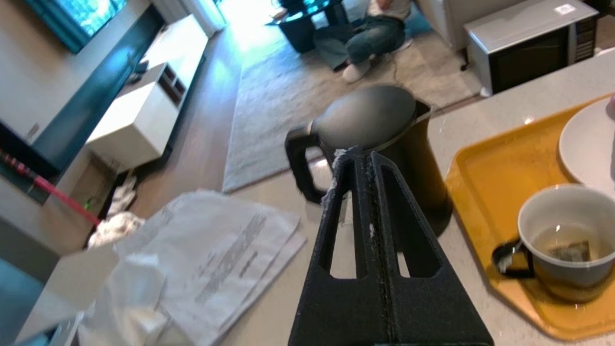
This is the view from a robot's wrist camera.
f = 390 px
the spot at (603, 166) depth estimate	44.3 centimetres
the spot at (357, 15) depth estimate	301.9 centimetres
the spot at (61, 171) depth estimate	247.3 centimetres
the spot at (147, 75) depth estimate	319.7 centimetres
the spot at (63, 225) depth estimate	233.6 centimetres
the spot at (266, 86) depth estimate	320.7 centimetres
